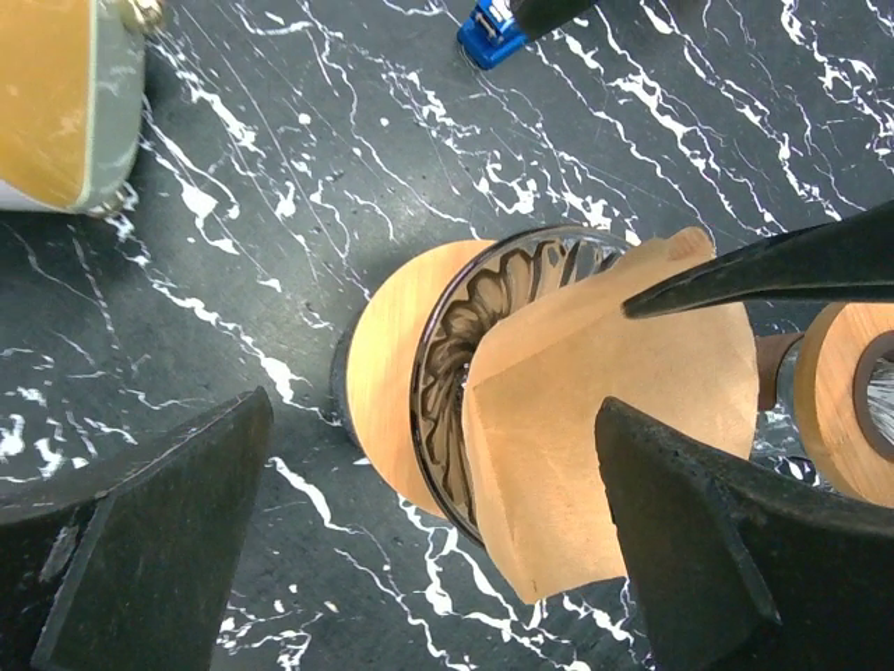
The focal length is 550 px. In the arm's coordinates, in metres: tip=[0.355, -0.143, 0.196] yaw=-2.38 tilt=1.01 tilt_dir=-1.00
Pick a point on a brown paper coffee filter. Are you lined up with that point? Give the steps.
Brown paper coffee filter: pixel (545, 371)
Going straight down, the gripper lands at: (421, 408)
Error right in the picture ≈ 0.039 m
Error up in the picture ≈ 0.012 m
Picture right, in the arm's axes = (cos(yaw), sin(yaw)) = (cos(-2.38), sin(-2.38)) = (-0.724, -0.690)
Picture up, in the arm's axes = (-sin(yaw), cos(yaw)) = (0.690, -0.724)
Move = error right × picture right + error up × picture up = 0.039 × (-0.724, -0.690) + 0.012 × (0.690, -0.724) = (-0.020, -0.036) m
New position = tip + move = (0.355, -0.143) + (-0.020, -0.036) = (0.335, -0.179) m
Length of the move = √((-0.020)² + (-0.036)²) = 0.041 m
Lined up (within 0.02 m)? 0.041 ≥ 0.02, so no
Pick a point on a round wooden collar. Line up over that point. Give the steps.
Round wooden collar: pixel (393, 320)
Going straight down, the gripper lands at: (421, 408)
Error right in the picture ≈ 0.003 m
Error up in the picture ≈ 0.035 m
Picture right, in the arm's axes = (cos(yaw), sin(yaw)) = (cos(-2.38), sin(-2.38)) = (-0.724, -0.690)
Picture up, in the arm's axes = (-sin(yaw), cos(yaw)) = (0.690, -0.724)
Move = error right × picture right + error up × picture up = 0.003 × (-0.724, -0.690) + 0.035 × (0.690, -0.724) = (0.022, -0.027) m
New position = tip + move = (0.355, -0.143) + (0.022, -0.027) = (0.377, -0.170) m
Length of the move = √(0.022² + (-0.027)²) = 0.035 m
Lined up to begin with (within 0.02 m)? 0.035 ≥ 0.02, so no
